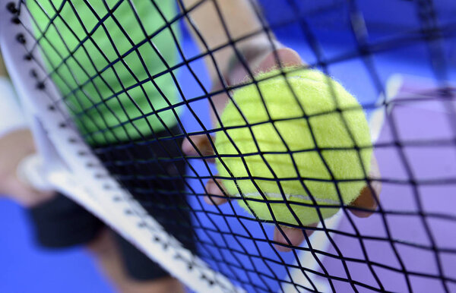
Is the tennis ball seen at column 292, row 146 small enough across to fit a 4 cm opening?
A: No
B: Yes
A
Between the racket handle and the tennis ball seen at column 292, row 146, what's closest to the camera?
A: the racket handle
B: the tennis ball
B
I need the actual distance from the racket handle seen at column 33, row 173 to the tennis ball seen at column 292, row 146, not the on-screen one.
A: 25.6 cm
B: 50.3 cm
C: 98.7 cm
A
